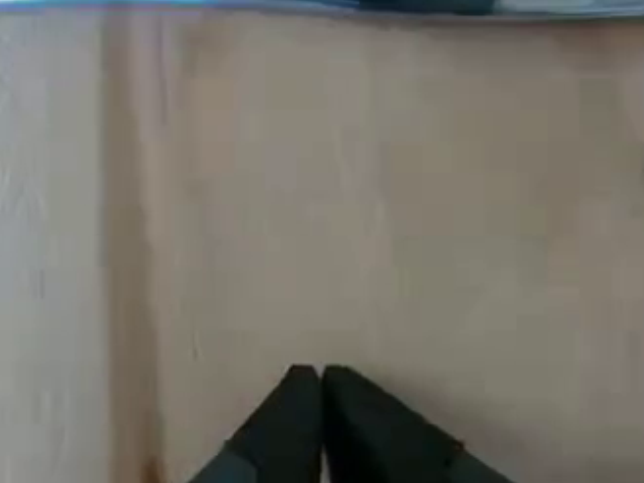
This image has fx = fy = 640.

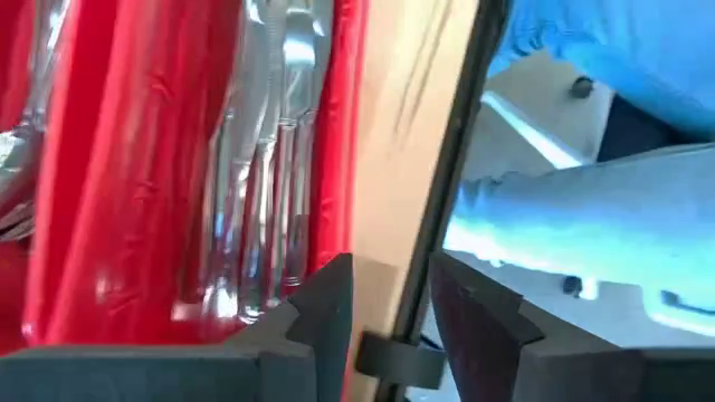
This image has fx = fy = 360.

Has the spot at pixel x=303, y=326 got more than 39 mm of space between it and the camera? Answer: yes
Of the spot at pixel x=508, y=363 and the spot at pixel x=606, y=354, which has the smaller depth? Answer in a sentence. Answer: Pretty sure it's the spot at pixel x=606, y=354.
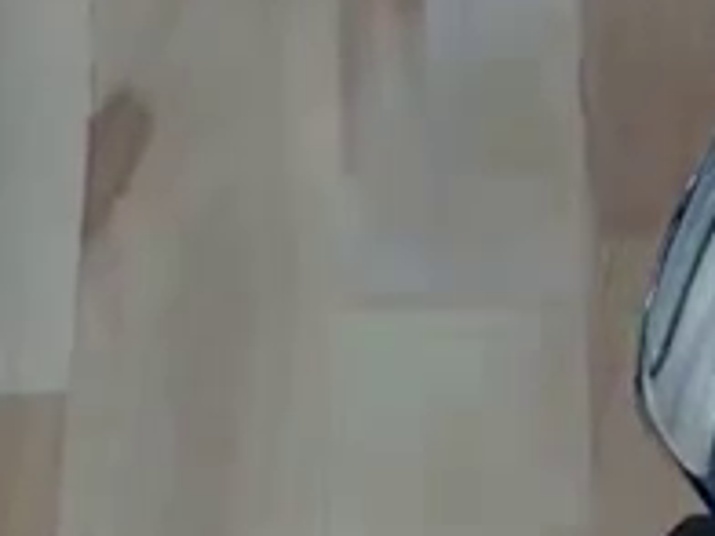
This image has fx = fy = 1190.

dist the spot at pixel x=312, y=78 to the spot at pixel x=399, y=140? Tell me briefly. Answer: About 20 mm apart.
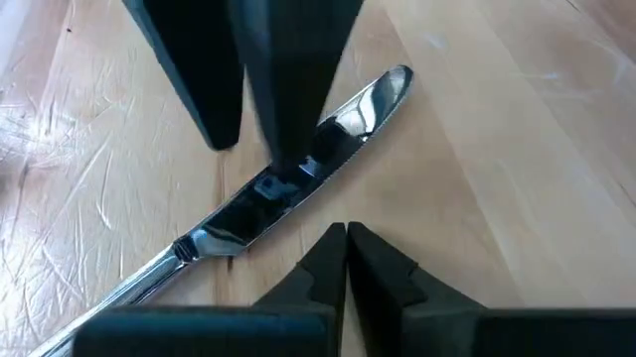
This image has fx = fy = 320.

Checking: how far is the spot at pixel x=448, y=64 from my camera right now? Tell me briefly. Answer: 124 mm or so.
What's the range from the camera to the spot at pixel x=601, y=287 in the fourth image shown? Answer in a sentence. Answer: That's 89 mm.
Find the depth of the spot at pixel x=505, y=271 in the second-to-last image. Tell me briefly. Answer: 208 mm from the camera.
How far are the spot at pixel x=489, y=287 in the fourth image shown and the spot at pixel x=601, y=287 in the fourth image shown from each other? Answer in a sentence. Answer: I'd say 29 mm.
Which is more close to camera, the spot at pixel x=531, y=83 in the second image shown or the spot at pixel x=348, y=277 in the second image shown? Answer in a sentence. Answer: The spot at pixel x=348, y=277 in the second image shown is closer to the camera.
